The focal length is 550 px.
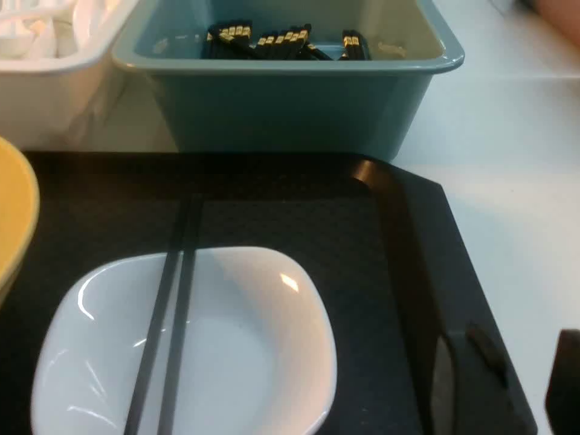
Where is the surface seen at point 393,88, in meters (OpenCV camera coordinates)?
(0.068, -0.084, 0.357)

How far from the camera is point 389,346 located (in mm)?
277

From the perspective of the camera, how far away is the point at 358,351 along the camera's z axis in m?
0.274

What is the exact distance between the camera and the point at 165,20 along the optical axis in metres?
0.455

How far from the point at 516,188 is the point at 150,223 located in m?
0.255

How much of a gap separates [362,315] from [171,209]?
15.1cm

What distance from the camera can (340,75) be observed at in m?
0.342

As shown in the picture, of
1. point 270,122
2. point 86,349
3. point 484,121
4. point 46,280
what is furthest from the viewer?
point 484,121

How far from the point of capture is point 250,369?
0.265 m

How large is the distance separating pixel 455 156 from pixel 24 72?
0.304 m

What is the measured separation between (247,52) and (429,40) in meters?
0.201

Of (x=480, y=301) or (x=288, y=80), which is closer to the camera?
(x=480, y=301)

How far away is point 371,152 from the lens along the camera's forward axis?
410 millimetres

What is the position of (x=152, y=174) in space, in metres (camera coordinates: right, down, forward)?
(-0.099, -0.031, 0.400)

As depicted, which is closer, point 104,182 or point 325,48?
point 104,182

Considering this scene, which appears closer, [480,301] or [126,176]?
[480,301]

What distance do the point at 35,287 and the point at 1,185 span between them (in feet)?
0.229

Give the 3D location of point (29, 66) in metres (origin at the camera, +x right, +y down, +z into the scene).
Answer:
(-0.160, -0.093, 0.347)

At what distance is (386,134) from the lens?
394 mm

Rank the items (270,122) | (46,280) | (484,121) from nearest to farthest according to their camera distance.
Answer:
(46,280), (270,122), (484,121)

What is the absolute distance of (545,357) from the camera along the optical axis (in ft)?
0.898

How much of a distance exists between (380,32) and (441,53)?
0.694 ft

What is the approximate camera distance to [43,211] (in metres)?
0.369
